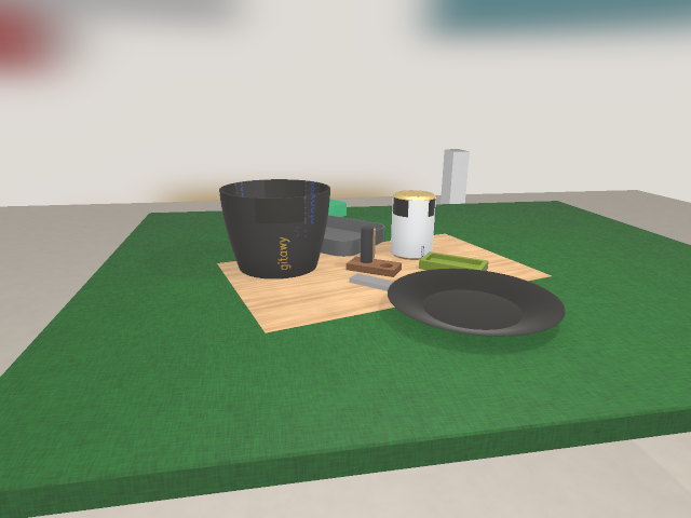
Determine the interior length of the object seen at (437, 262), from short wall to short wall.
8.6 centimetres
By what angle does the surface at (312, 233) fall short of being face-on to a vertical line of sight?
80°
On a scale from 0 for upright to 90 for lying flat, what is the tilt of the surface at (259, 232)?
9°
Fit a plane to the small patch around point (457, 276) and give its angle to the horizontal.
20°
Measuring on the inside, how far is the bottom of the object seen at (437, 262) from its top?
0.8 centimetres
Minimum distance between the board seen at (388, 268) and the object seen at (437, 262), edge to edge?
2.9 centimetres
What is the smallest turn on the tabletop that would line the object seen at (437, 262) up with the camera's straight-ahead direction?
62°
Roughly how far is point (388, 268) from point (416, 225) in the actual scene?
10.4 centimetres
